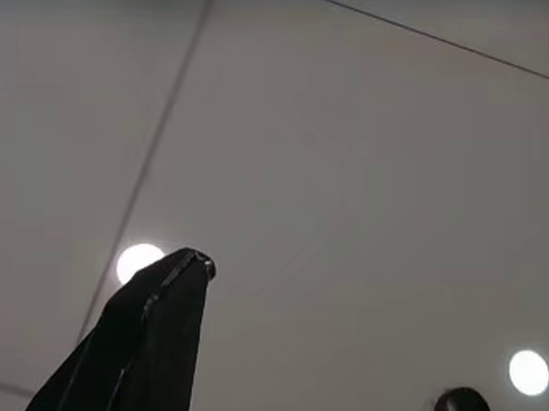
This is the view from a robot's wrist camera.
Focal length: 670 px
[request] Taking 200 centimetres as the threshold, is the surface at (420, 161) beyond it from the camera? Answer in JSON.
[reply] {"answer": false}
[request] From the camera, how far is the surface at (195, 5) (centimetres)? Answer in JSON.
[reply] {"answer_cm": 86.2}
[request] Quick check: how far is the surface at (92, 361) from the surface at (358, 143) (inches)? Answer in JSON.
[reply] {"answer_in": 30.4}
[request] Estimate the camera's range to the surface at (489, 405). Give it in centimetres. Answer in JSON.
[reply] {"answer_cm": 75.9}
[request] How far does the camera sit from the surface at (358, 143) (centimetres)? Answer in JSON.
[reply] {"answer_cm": 83.7}
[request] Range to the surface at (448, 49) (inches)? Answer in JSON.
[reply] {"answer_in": 35.1}
